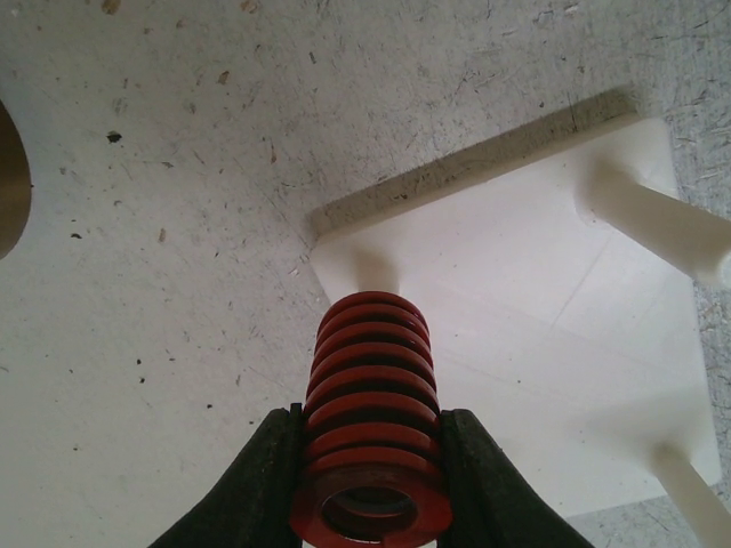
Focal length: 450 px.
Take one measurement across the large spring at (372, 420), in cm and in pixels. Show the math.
True size ≈ 2.5 cm
Opposite edges: (306, 420), (438, 420)
Size in pixels = 438 − 306 = 132 px
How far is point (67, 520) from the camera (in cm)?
24.5
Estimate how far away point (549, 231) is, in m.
0.150
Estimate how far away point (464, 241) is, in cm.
15.4
